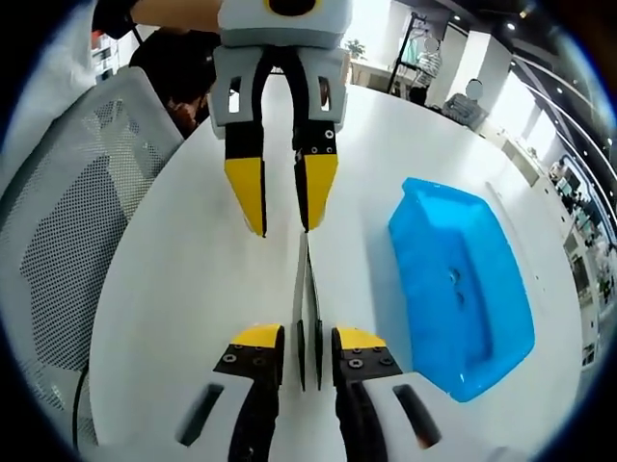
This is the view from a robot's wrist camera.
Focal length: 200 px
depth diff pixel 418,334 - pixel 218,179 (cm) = -7.6
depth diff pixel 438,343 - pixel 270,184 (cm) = -10.3
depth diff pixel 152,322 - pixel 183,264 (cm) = -3.1
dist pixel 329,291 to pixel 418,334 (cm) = 7.4
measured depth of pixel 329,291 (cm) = 14.2
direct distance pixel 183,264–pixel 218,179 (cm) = 9.9
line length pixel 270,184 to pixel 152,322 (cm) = 16.5
